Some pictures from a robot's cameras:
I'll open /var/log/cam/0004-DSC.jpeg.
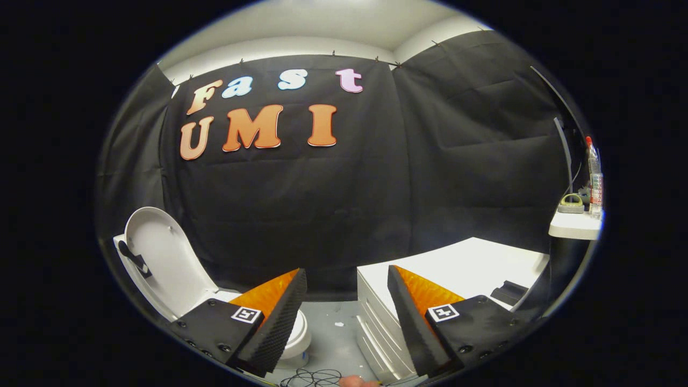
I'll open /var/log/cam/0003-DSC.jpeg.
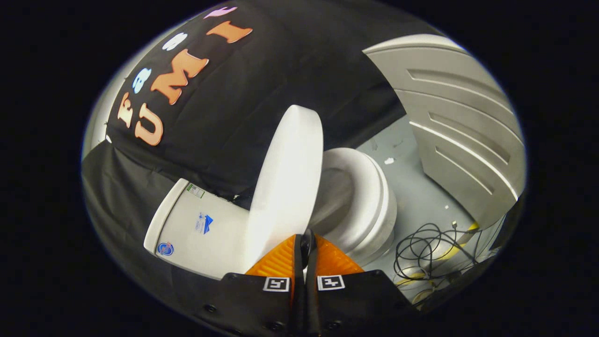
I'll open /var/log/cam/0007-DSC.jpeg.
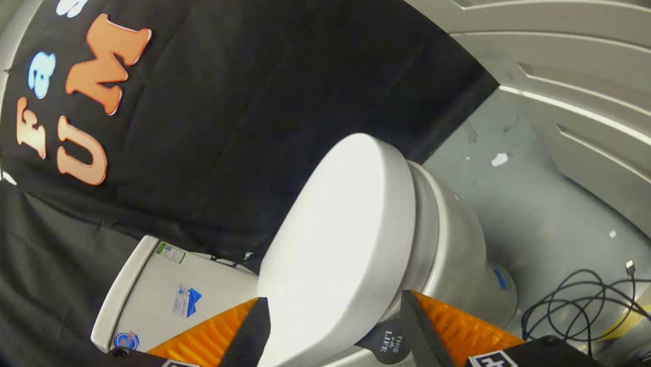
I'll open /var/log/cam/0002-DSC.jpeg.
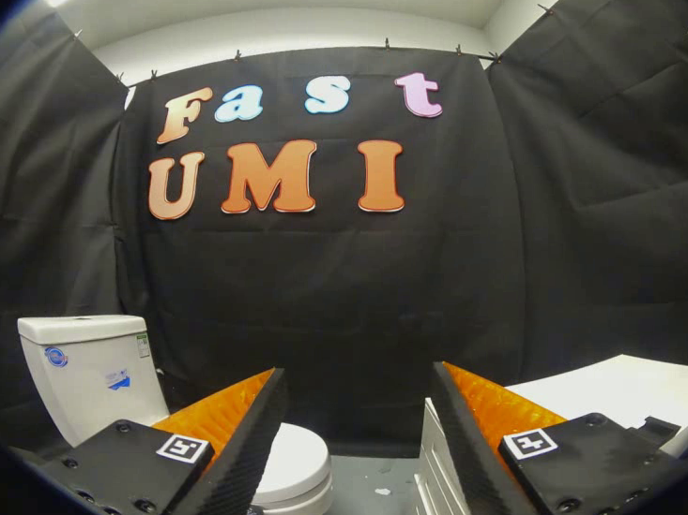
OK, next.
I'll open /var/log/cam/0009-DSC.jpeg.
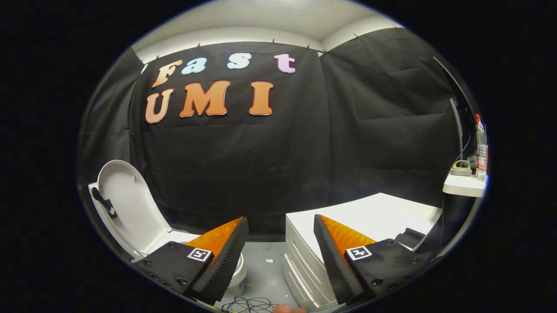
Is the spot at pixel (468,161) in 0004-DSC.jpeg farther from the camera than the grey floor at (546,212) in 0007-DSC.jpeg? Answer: Yes.
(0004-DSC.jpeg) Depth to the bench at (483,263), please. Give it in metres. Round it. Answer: 0.37
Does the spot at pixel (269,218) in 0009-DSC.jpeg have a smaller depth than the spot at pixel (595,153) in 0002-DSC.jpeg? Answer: No.
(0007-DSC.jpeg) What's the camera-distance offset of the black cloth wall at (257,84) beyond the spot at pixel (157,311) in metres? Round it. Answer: 0.49
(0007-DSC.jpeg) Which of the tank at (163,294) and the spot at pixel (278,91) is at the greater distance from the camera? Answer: spot at pixel (278,91)
